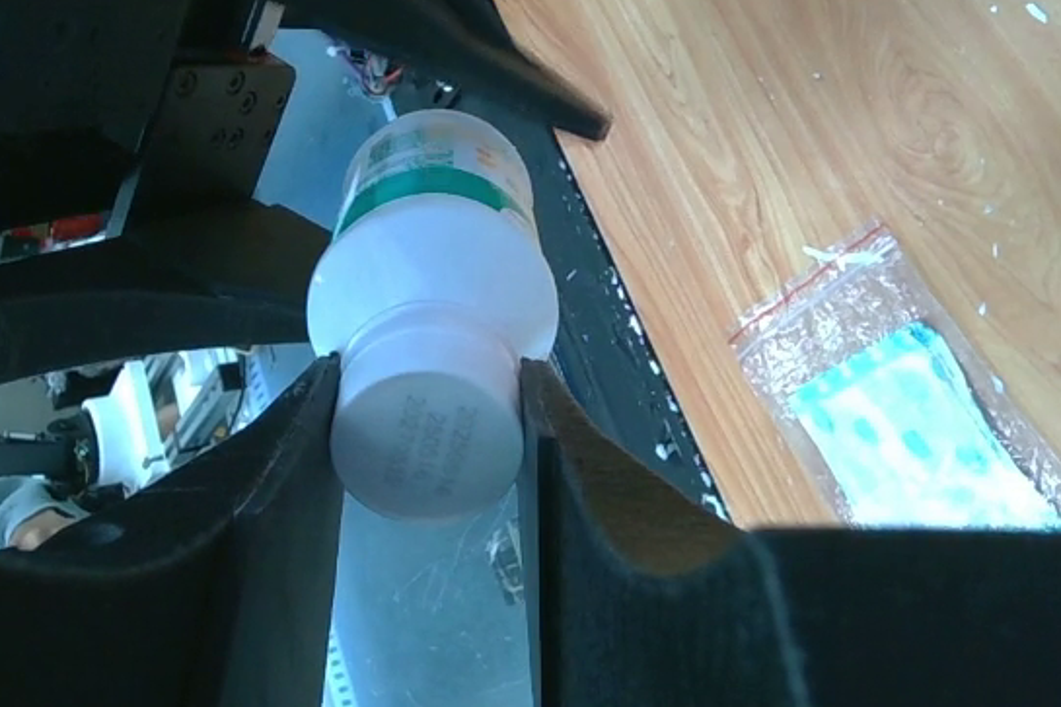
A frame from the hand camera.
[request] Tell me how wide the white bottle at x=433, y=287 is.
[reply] 1.7 inches
